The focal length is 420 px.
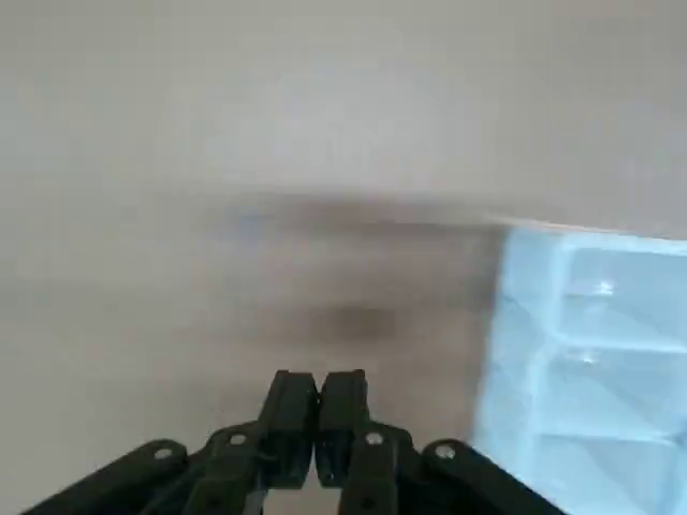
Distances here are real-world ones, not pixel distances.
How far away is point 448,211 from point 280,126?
137mm

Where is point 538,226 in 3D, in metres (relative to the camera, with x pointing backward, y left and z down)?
(-0.310, -0.143, -0.026)

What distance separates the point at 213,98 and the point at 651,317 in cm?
36.0

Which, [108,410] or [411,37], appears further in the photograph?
[108,410]

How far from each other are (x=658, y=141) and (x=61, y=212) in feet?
1.454

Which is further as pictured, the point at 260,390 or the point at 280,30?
the point at 260,390

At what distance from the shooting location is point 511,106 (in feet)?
0.964

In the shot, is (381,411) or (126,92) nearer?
(126,92)

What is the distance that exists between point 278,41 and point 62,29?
0.147 metres

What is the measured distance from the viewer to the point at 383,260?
317 millimetres

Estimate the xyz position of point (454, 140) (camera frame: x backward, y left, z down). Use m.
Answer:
(-0.299, -0.078, -0.088)

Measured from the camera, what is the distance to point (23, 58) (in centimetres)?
28.5

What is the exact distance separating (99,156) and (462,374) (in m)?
0.324

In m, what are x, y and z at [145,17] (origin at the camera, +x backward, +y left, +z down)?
(-0.280, 0.137, -0.167)

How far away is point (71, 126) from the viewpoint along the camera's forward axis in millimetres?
295

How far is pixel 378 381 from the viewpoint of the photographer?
339 millimetres

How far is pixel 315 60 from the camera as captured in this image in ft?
0.941

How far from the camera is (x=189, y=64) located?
28.7 centimetres

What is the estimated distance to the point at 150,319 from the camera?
0.326m

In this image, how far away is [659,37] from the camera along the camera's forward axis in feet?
0.933

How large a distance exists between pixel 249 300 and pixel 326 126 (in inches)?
5.68
